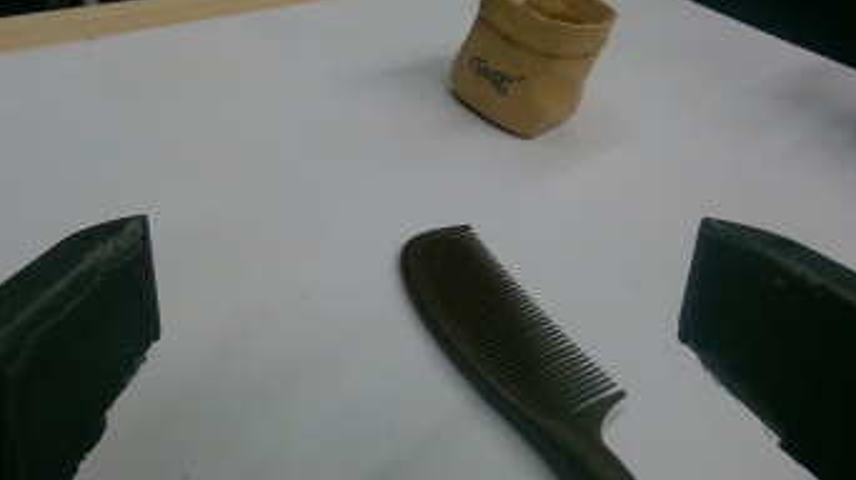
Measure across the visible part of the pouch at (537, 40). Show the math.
Physical span ≈ 7.6 cm
Endpoints: (476, 13), (593, 66)
Span in pixels = sqrt((593 - 476)^2 + (66 - 13)^2) = 128 px
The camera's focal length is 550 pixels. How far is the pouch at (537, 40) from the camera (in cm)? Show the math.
Distance from the camera = focal length * physical span / span in pixels = 550 * 7.6 / 128 = 32.7 cm
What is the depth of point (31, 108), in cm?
29.7
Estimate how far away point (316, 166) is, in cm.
29.7
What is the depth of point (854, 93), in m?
0.48
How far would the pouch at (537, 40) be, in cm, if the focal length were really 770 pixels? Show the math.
Distance from the camera = focal length * physical span / span in pixels = 770 * 7.6 / 128 = 45.7 cm
